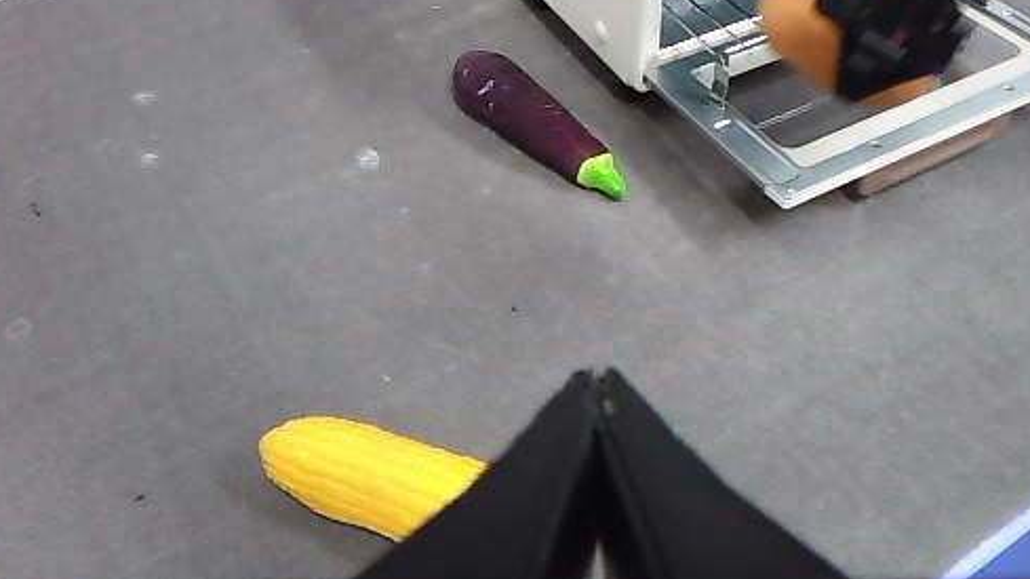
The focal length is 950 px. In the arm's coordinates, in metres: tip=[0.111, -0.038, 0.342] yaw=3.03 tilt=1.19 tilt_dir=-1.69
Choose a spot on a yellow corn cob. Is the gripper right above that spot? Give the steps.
Yellow corn cob: pixel (359, 468)
Spot straight below the gripper: below the image
Gap right in the image ≈ -0.108 m
Gap up in the image ≈ 0.179 m
Image right, in the arm's axes = (cos(yaw), sin(yaw)) = (cos(3.03), sin(3.03)) = (-0.994, 0.111)
Image up, in the arm's axes = (-sin(yaw), cos(yaw)) = (-0.111, -0.994)
Move = gap right × image right + gap up × image up = -0.108 × (-0.994, 0.111) + 0.179 × (-0.111, -0.994) = (0.087, -0.190) m
Target = tip + move = (0.111, -0.038) + (0.087, -0.190) = (0.198, -0.228) m
Distance to move = √(0.087² + (-0.190)²) = 0.209 m
Lined up (within 0.02 m)? 0.209 ≥ 0.02, so no
